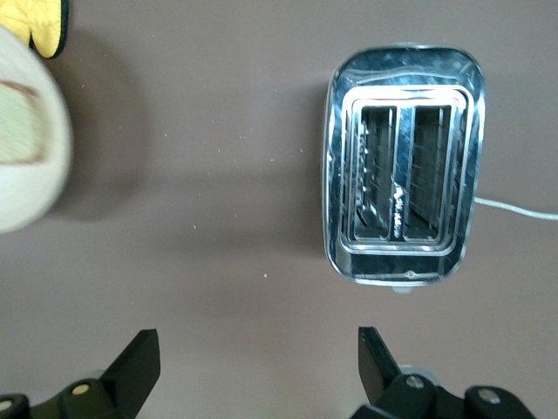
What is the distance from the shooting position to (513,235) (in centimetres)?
52.1

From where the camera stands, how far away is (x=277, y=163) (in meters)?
0.53

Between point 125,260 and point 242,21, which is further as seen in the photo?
point 125,260

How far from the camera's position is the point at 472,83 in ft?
1.04

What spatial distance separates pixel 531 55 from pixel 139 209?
63.3 cm

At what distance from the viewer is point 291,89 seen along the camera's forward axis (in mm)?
502

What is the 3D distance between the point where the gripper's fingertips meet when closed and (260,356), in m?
0.49

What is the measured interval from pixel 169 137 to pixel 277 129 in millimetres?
174

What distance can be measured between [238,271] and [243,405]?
0.27 meters

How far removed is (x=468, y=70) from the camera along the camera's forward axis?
31.5 cm

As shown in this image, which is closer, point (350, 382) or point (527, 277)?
point (527, 277)

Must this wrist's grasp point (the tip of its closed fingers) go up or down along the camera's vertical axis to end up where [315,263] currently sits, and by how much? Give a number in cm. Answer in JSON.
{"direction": "down", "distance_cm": 2.7}

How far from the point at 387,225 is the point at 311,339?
1.047ft

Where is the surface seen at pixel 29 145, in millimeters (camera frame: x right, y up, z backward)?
(-400, 104, -530)

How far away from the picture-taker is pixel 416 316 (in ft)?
1.86

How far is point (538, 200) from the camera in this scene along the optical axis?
0.51 meters

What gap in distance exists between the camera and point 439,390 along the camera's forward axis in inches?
4.08

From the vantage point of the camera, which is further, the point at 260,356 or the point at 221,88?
the point at 260,356

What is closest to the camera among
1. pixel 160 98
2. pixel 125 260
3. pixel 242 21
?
pixel 242 21

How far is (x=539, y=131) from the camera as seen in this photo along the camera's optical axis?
1.587 ft

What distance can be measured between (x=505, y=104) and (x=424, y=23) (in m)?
0.16

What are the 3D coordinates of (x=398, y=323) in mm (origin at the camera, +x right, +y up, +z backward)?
(201, -192, -573)

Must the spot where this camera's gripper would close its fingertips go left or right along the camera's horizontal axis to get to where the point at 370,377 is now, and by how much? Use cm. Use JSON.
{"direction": "right", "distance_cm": 4.5}

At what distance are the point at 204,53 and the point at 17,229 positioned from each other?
0.46 metres

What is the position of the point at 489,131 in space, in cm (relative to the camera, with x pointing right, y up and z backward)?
(30.6, 11.7, -49.1)

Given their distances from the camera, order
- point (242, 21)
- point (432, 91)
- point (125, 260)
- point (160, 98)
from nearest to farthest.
point (432, 91), point (242, 21), point (160, 98), point (125, 260)

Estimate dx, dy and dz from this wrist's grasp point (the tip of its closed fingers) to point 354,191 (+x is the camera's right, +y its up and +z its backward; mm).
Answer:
(87, 80, -188)
